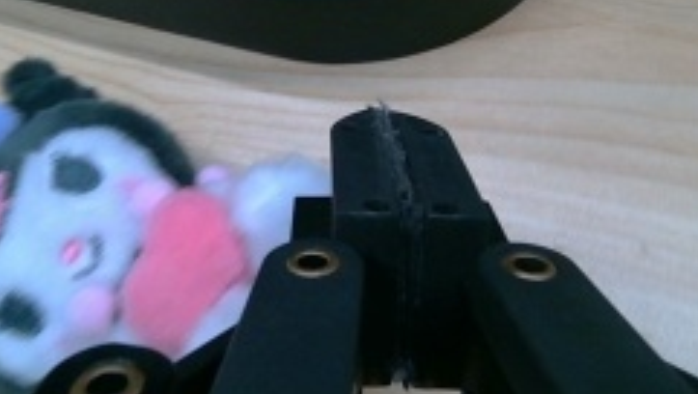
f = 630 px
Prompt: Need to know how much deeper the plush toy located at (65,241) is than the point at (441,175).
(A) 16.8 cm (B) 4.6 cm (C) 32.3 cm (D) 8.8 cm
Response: B

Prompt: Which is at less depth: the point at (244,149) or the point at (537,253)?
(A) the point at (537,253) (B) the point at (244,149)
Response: A

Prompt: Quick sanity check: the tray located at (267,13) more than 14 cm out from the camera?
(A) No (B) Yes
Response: B

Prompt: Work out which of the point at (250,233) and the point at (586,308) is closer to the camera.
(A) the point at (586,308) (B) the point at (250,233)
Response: A

